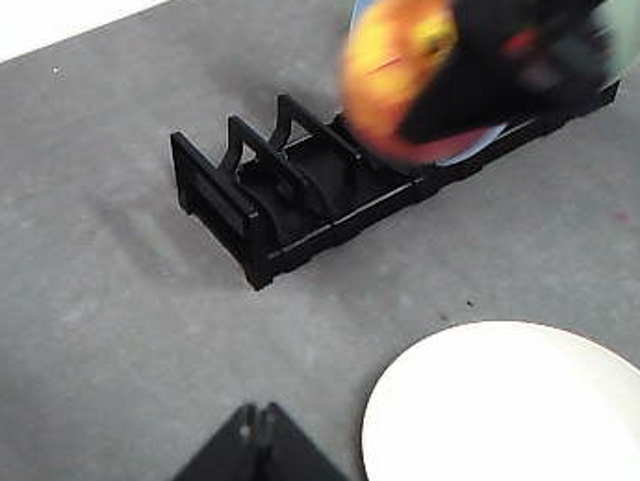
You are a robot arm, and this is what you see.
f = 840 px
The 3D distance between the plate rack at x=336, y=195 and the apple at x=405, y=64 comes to 10.5 inches.
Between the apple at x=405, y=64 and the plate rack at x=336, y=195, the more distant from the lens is the plate rack.
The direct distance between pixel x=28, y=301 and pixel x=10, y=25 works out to 13.7 inches.
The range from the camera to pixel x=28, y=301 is 24.8 inches.
